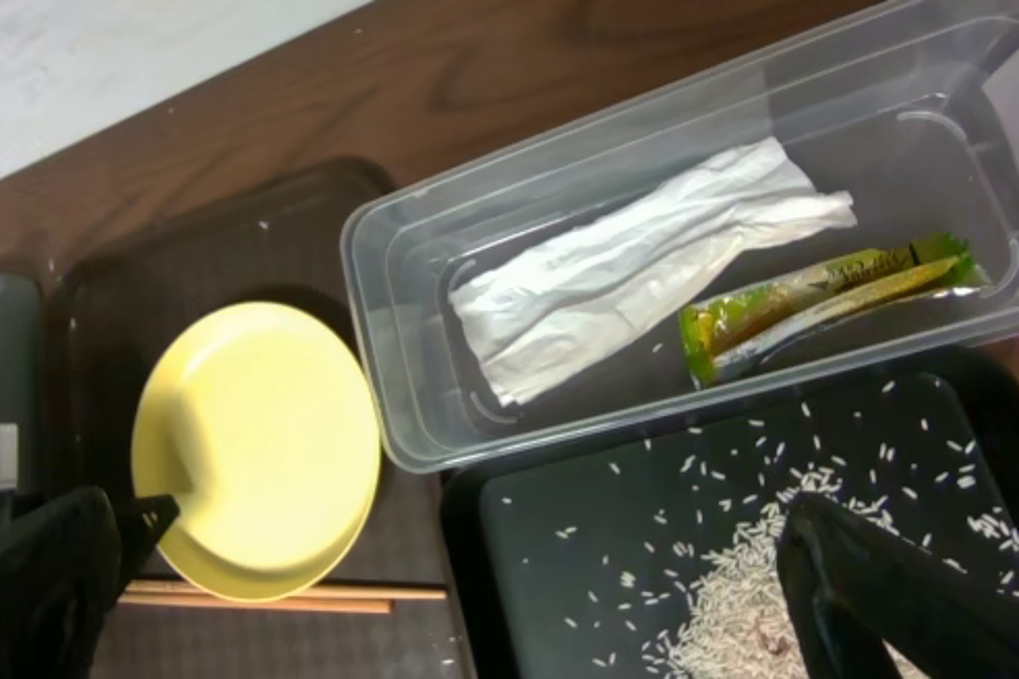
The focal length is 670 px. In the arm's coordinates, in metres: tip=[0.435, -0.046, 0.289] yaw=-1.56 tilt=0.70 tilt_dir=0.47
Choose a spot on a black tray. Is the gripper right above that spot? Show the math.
Black tray: pixel (531, 572)
Where the gripper would land: (627, 464)
Gap right in the picture ~ -0.055 m
Gap up in the picture ~ -0.060 m
Picture right, in the arm's axes = (cos(yaw), sin(yaw)) = (cos(-1.56), sin(-1.56)) = (0.011, -1.000)
Picture up, in the arm's axes = (-sin(yaw), cos(yaw)) = (1.000, 0.011)
Move = gap right * picture right + gap up * picture up = -0.055 * (0.011, -1.000) + (-0.060) * (1.000, 0.011) = (-0.061, 0.054) m
New position = tip + move = (0.435, -0.046) + (-0.061, 0.054) = (0.374, 0.008) m
Distance to move = sqrt((-0.061)**2 + 0.054**2) = 0.081 m
Lined up (within 0.02 m)? 0.081 >= 0.02, so no
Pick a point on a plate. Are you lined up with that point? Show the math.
Plate: pixel (253, 431)
Where the gripper would land: (627, 464)
Gap right in the picture ~ -0.239 m
Gap up in the picture ~ 0.015 m
Picture right, in the arm's axes = (cos(yaw), sin(yaw)) = (cos(-1.56), sin(-1.56)) = (0.011, -1.000)
Picture up, in the arm's axes = (-sin(yaw), cos(yaw)) = (1.000, 0.011)
Move = gap right * picture right + gap up * picture up = -0.239 * (0.011, -1.000) + 0.015 * (1.000, 0.011) = (0.012, 0.239) m
New position = tip + move = (0.435, -0.046) + (0.012, 0.239) = (0.447, 0.193) m
Distance to move = sqrt(0.012**2 + 0.239**2) = 0.239 m
Lined up (within 0.02 m)? 0.239 >= 0.02, so no
